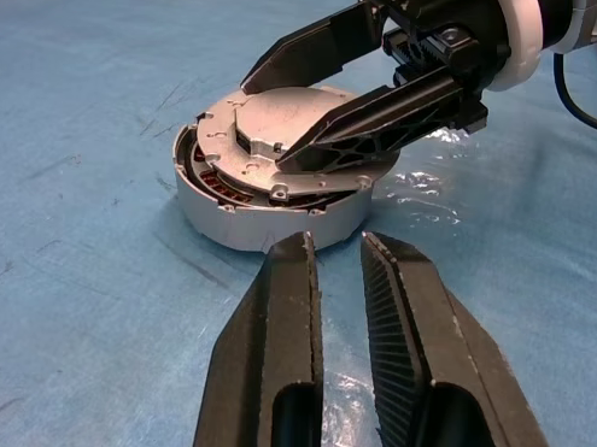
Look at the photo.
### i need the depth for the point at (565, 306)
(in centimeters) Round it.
20 centimeters

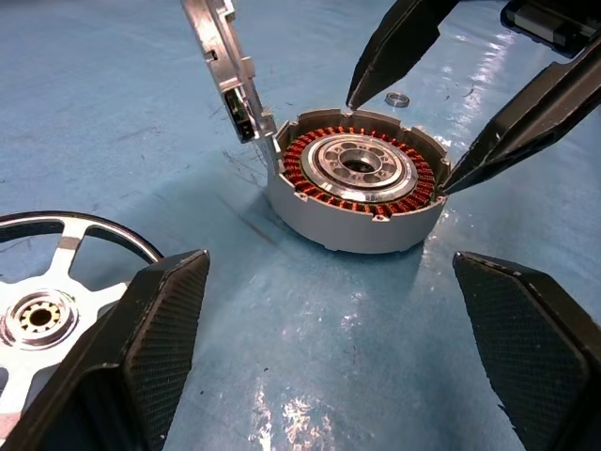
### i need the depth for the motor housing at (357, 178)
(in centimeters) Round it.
18 centimeters

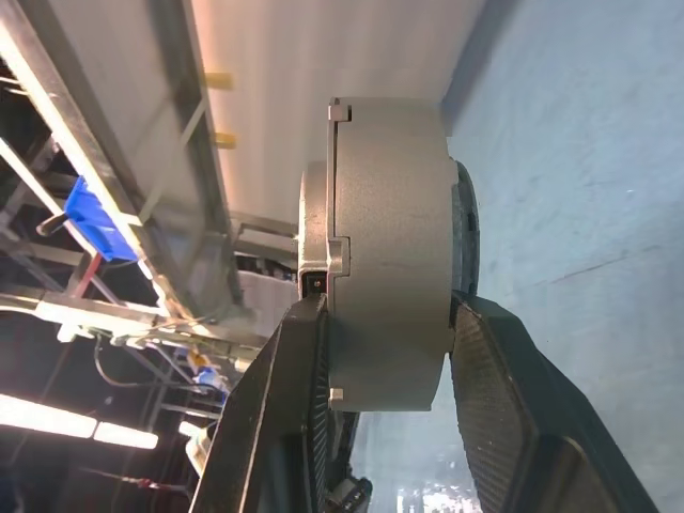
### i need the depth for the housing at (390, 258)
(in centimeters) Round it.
9 centimeters

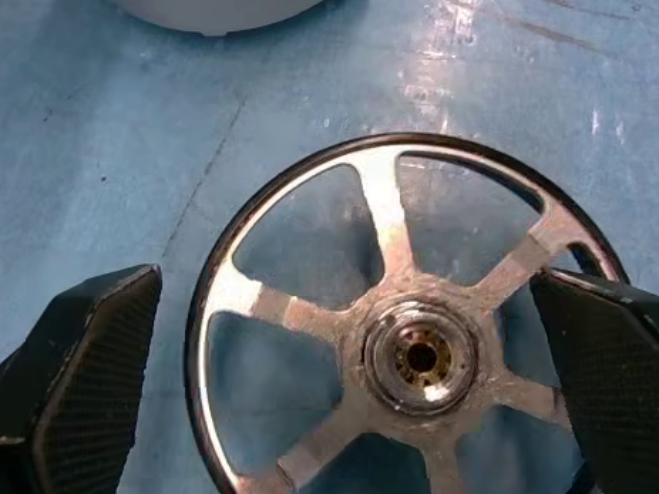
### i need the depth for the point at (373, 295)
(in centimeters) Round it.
10 centimeters

